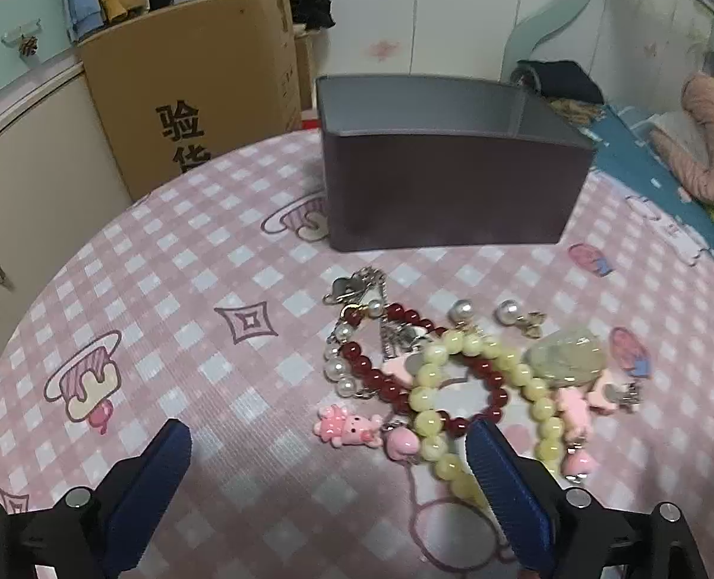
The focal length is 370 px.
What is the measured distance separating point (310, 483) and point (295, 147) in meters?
0.243

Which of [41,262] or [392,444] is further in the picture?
[41,262]

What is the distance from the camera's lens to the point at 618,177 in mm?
857

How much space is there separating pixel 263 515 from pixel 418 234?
150 mm

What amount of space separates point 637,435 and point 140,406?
0.747 feet

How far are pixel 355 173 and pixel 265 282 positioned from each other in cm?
7.0

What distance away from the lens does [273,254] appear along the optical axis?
0.634 feet

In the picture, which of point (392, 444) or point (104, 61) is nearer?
point (392, 444)

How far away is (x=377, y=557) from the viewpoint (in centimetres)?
10.0

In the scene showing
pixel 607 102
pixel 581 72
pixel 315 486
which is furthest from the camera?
pixel 607 102

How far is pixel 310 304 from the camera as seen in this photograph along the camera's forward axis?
6.74 inches

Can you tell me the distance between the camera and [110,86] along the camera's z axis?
0.606 meters

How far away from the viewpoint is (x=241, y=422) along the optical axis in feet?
0.434

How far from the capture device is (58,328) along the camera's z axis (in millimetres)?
159

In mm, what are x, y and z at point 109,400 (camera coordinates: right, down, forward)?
(-113, 49, 134)

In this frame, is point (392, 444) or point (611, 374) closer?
point (392, 444)

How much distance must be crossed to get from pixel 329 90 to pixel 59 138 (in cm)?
74.0

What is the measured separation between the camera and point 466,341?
0.149 meters

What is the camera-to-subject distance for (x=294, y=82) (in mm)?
878

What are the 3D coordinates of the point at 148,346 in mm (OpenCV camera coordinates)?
(-100, 26, 154)

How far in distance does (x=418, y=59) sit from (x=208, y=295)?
1464mm

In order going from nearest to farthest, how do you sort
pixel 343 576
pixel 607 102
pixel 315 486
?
1. pixel 343 576
2. pixel 315 486
3. pixel 607 102

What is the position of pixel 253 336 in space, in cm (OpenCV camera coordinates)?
(-4.6, 2.1, 15.9)
